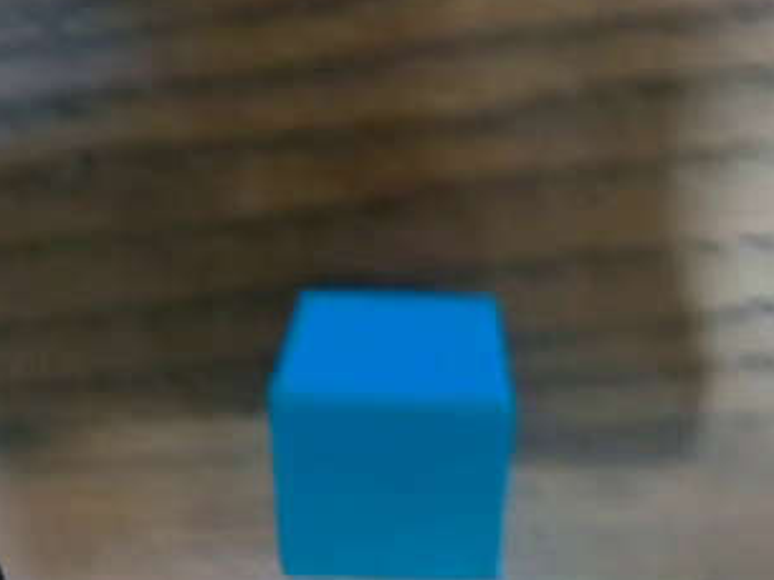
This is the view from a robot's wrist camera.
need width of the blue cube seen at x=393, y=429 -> Maybe 2.6 centimetres.
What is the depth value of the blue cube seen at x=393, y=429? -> Roughly 8.8 centimetres from the viewpoint.
